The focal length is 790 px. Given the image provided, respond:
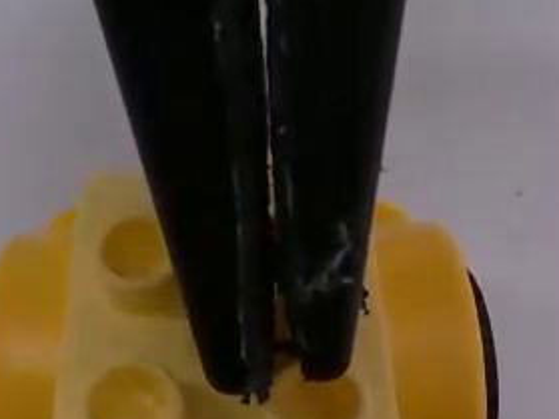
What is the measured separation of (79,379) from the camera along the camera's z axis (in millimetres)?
75

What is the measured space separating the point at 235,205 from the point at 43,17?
0.386 ft

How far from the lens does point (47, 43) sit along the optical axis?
0.16m

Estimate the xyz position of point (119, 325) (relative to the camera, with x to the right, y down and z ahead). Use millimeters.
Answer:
(-16, 12, 78)

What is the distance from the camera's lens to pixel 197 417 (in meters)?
0.07

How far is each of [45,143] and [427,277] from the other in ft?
0.27

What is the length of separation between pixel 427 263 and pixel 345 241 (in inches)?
1.25

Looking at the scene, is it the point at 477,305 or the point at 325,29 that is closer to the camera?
the point at 325,29

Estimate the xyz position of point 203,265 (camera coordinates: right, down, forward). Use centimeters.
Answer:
(-0.6, 0.5, 6.5)

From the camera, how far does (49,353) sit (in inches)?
3.37

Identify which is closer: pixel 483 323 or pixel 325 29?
pixel 325 29

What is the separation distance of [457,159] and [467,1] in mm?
44

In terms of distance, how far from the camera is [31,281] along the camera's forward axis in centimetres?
9.0

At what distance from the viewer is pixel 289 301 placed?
0.226 ft

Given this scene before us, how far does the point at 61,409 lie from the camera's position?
7.4 cm

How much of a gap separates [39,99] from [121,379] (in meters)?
0.09

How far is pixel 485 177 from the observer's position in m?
0.14

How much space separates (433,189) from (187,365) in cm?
7.4

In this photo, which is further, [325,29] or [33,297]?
[33,297]

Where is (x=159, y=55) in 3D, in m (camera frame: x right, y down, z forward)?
(-0.008, -0.011, 0.055)

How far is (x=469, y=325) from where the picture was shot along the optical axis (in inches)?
3.54
